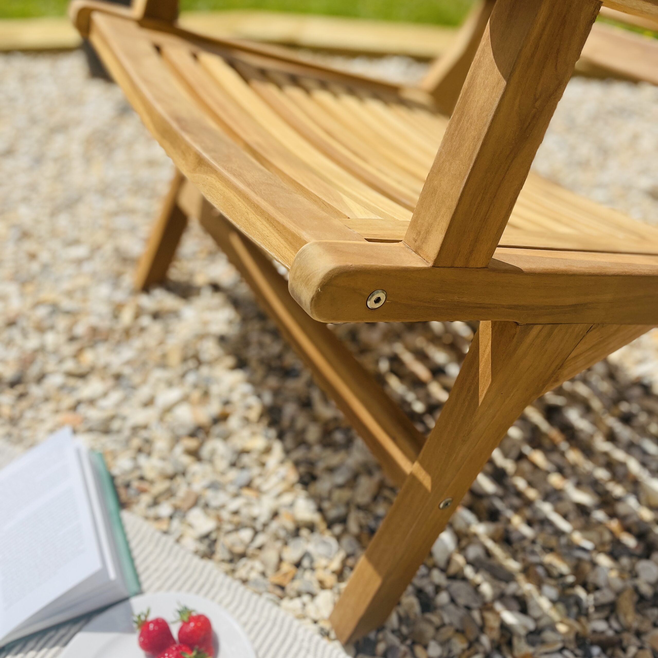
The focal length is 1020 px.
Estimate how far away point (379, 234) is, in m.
0.911
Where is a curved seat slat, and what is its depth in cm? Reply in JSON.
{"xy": [212, 148], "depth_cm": 100.5}
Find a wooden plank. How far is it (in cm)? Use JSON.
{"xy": [451, 461], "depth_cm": 104.1}
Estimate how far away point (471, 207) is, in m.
0.867
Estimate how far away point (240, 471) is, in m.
1.390
